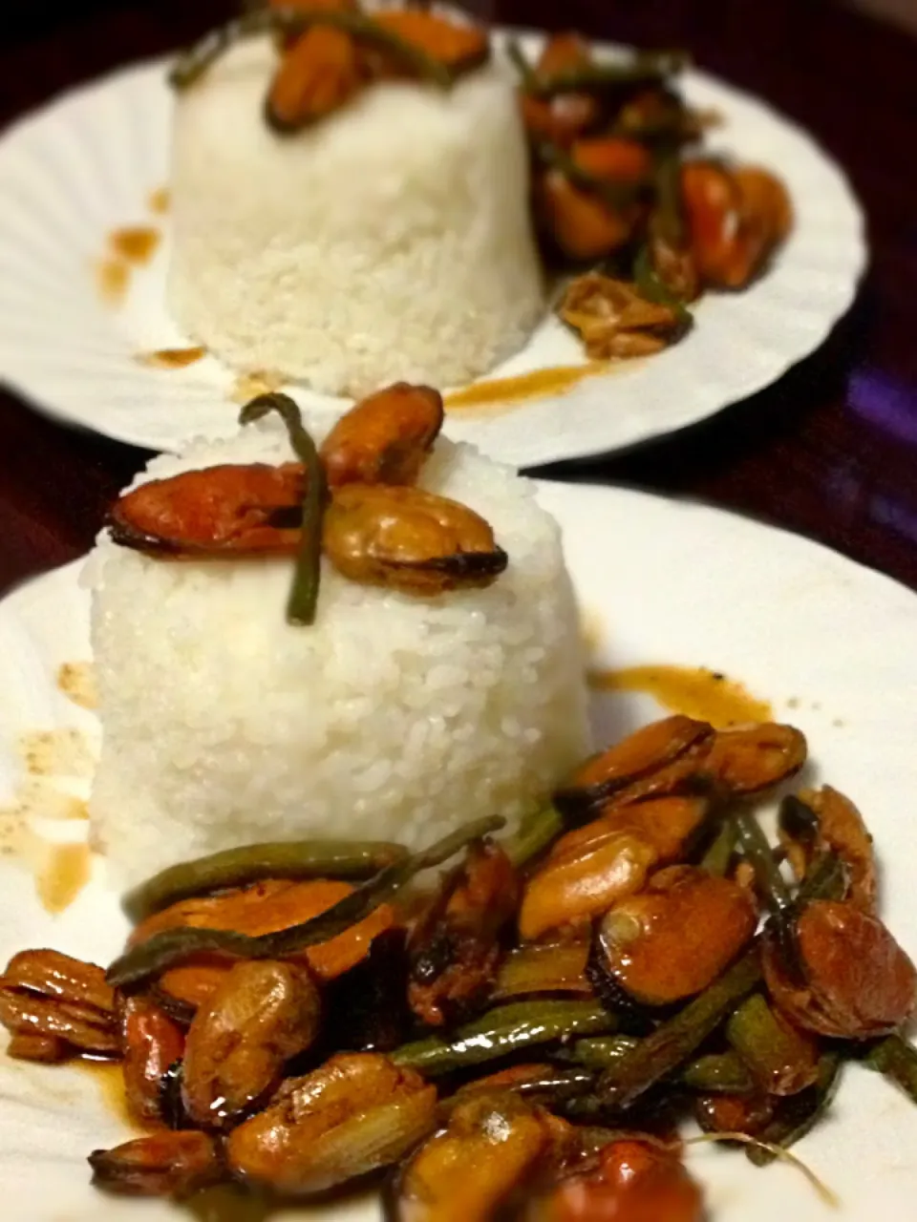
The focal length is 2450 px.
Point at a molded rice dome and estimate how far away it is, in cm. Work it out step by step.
Position in the image: (329, 688)
Opposite edges: (105, 725), (579, 641)
Size in the image = √((579 - 105)² + (725 - 641)²) = 481 px
Actual size ≈ 8.8 cm
Depth = focal length × actual size / size in the image = 2450 × 8.8 / 481 = 44.8 cm
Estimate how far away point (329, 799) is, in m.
0.45
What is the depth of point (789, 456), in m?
0.60
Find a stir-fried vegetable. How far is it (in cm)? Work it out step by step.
Position in the image: (293, 937)
Opposite edges: (110, 980), (502, 823)
Size in the image = √((502 - 110)² + (980 - 823)²) = 422 px
Actual size ≈ 7.3 cm
Depth = focal length × actual size / size in the image = 2450 × 7.3 / 422 = 42.4 cm
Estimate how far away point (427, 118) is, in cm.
64.7
